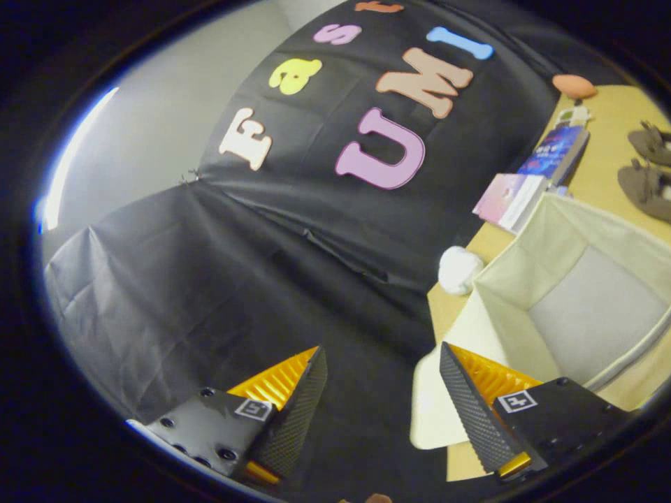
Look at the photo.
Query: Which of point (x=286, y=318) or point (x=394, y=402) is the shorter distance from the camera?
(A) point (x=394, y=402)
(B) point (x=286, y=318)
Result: (A) point (x=394, y=402)
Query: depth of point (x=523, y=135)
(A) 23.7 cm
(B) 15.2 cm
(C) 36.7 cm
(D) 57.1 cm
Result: (D) 57.1 cm
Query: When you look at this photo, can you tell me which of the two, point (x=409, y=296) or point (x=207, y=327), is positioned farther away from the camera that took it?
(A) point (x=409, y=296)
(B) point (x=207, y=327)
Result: (A) point (x=409, y=296)
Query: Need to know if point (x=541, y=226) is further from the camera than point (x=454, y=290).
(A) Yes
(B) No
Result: (B) No
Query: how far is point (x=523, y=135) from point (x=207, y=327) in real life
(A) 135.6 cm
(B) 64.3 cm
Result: (A) 135.6 cm
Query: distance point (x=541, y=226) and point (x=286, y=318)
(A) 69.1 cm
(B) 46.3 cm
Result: (A) 69.1 cm
